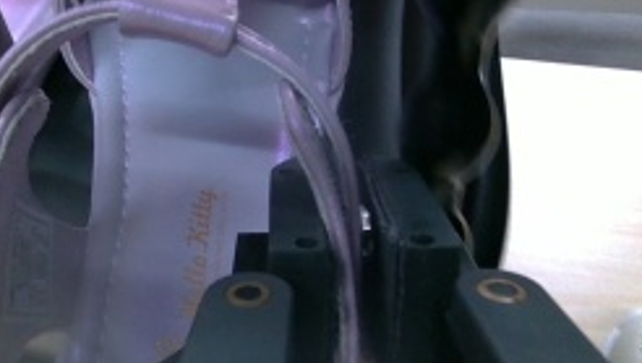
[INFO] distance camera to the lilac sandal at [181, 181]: 13.1 centimeters
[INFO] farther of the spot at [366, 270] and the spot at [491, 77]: the spot at [491, 77]
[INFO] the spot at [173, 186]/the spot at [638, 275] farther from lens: the spot at [638, 275]
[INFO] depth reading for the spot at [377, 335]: 8.7 centimeters
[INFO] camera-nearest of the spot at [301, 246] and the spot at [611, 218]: the spot at [301, 246]
